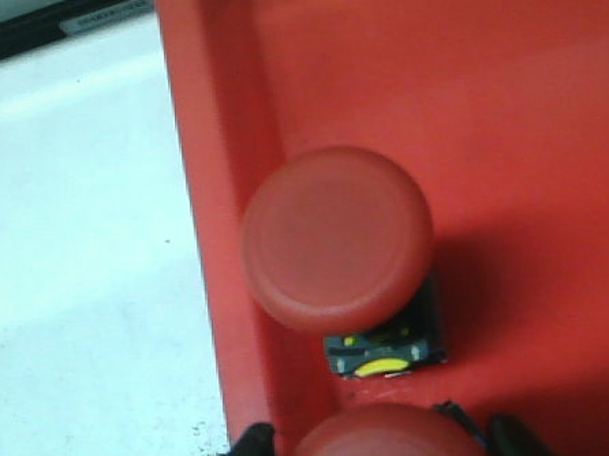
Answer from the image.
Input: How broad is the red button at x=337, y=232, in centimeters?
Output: Close to 3.8 cm.
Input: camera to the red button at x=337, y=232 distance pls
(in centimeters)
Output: About 12.9 cm.
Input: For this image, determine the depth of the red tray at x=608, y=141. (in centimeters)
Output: 20.6 cm or so.
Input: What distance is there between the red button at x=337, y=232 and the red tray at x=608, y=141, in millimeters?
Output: Estimated: 114 mm.
